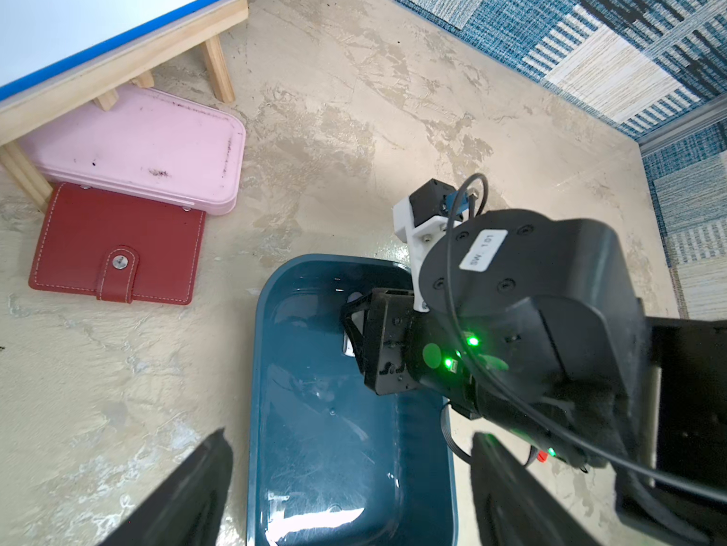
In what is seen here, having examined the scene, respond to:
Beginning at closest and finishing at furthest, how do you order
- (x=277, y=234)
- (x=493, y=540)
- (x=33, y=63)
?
(x=493, y=540)
(x=33, y=63)
(x=277, y=234)

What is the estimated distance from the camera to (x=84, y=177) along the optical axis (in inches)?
8.99

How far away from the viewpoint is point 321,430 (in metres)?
0.286

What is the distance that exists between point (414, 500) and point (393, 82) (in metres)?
0.462

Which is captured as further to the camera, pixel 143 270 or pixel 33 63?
pixel 143 270

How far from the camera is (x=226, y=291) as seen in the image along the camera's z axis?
0.920 feet

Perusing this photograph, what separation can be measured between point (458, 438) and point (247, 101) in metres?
0.407

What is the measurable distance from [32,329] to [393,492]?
1.035ft

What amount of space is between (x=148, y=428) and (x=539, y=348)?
10.50 inches

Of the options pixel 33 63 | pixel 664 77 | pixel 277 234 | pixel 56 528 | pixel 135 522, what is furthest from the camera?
pixel 664 77

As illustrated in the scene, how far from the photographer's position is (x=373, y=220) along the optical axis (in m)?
0.367

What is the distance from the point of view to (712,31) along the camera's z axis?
1.789 feet

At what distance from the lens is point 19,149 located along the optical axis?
199mm

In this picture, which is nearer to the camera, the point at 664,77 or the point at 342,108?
the point at 342,108

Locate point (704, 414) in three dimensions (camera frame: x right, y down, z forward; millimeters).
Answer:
(131, 50, 125)

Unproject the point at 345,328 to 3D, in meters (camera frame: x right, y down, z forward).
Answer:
(-0.019, 0.051, 0.314)

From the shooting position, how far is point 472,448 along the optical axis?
9.7 centimetres

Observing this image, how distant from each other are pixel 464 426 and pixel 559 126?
55.0cm

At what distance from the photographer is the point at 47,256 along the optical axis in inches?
8.56

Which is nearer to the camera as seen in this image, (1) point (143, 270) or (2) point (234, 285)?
(1) point (143, 270)

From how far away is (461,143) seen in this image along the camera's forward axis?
0.467 metres

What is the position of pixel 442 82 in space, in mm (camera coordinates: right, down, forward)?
(118, -271, 480)

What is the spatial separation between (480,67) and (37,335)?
64.1 cm
